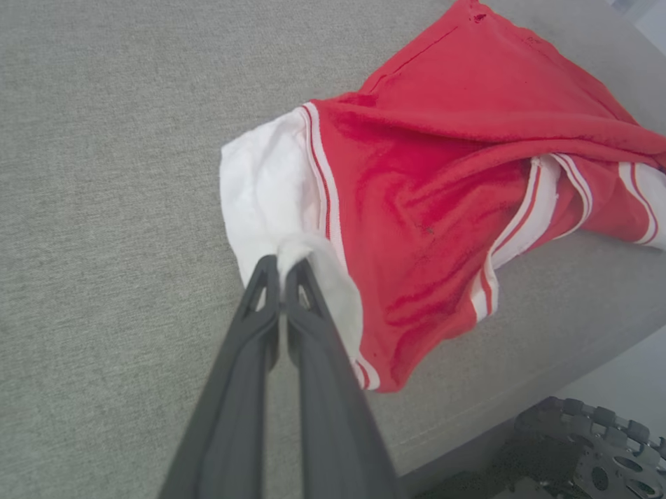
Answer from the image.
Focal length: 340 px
Tell me if the spot at pixel (512, 204) is farther away than the robot wheel located at (603, 453). Yes or no?
Answer: No
How far from the camera would you say the spot at pixel (40, 23) is?
Answer: 21.2 centimetres
ok so the spot at pixel (332, 29) and the spot at pixel (541, 474), which one is further away from the camera in this shot
Answer: The spot at pixel (541, 474)
distance from camera to the spot at pixel (491, 300)?
Answer: 18.8 centimetres
Report the depth value at the spot at pixel (389, 225).
Answer: 21.3 centimetres
Give the depth of the spot at pixel (406, 98) relative to the camera.
Answer: 26.6 centimetres
